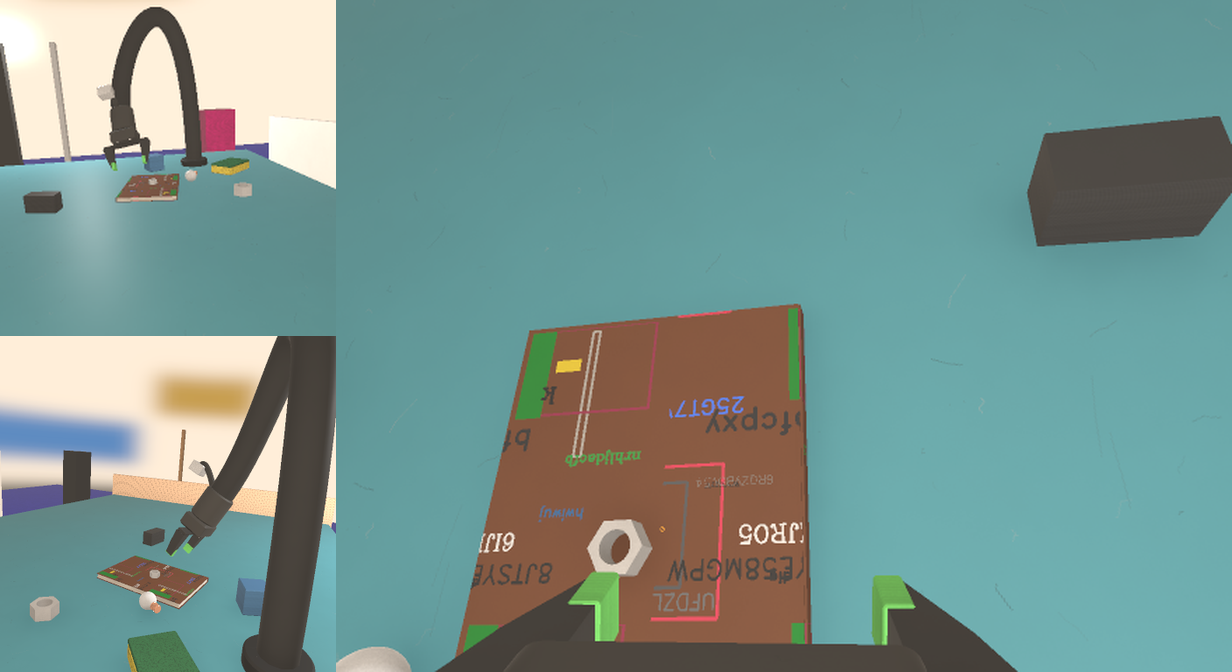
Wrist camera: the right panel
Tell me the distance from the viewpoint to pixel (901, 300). 259 mm
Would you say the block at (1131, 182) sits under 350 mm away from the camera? Yes
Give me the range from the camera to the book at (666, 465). 232 mm
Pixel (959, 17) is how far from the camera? 338 mm
